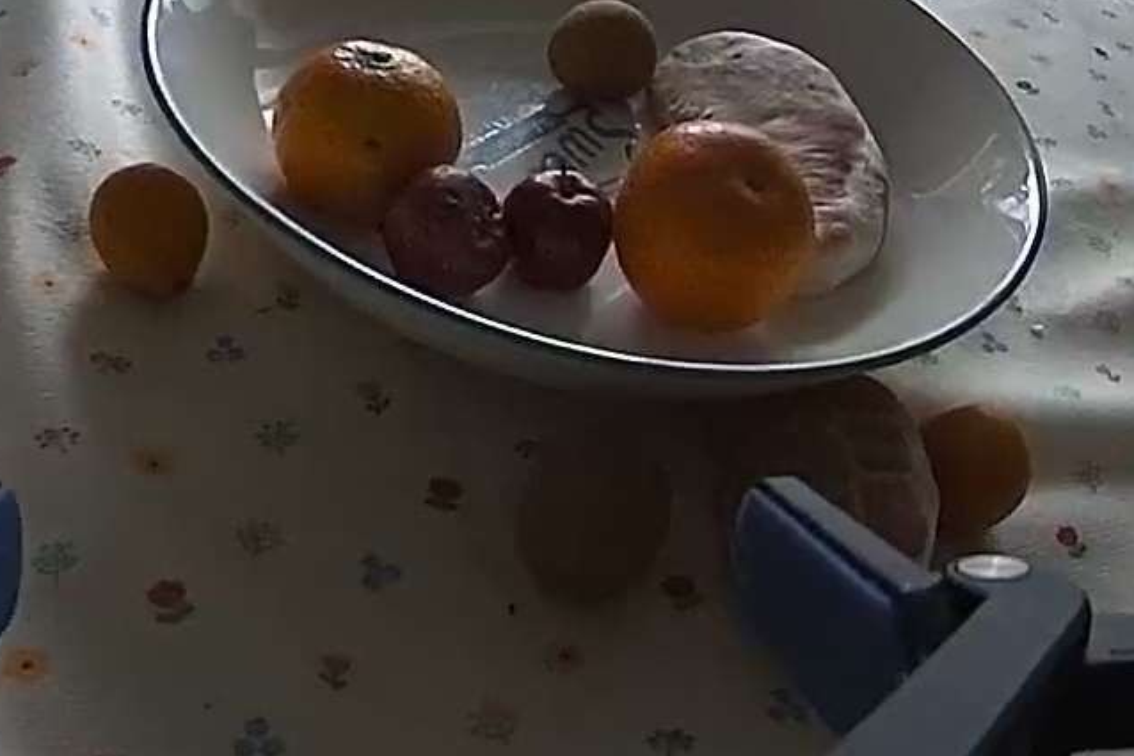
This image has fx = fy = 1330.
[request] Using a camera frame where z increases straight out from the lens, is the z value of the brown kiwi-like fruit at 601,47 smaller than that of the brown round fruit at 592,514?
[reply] No.
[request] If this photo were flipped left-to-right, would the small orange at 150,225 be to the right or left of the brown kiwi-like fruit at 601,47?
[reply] Right.
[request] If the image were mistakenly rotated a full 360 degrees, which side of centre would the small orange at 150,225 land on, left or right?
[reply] Left.
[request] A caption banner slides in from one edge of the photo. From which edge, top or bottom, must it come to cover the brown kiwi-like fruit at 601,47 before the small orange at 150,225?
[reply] Top.
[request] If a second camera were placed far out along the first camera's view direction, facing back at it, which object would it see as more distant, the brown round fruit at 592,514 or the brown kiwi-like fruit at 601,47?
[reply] The brown round fruit.
